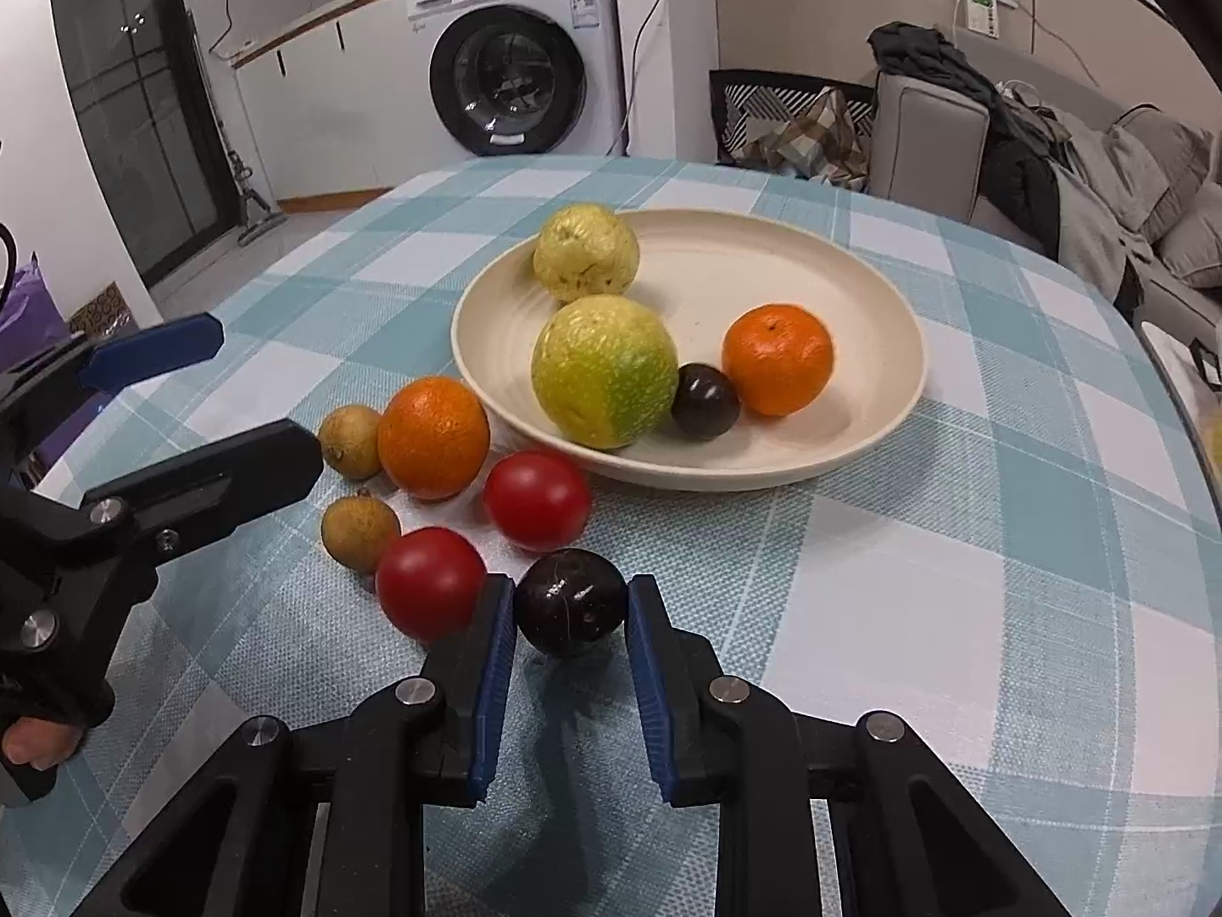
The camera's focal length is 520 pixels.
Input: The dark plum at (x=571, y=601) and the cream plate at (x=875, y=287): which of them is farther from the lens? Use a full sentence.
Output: Between the dark plum at (x=571, y=601) and the cream plate at (x=875, y=287), the greater distance from the camera belongs to the cream plate.
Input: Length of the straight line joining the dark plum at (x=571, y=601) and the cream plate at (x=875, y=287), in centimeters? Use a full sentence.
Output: Going straight from the dark plum at (x=571, y=601) to the cream plate at (x=875, y=287) covers 20.1 cm.
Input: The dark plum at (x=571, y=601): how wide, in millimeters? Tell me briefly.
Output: The dark plum at (x=571, y=601) is approximately 26 mm in width.
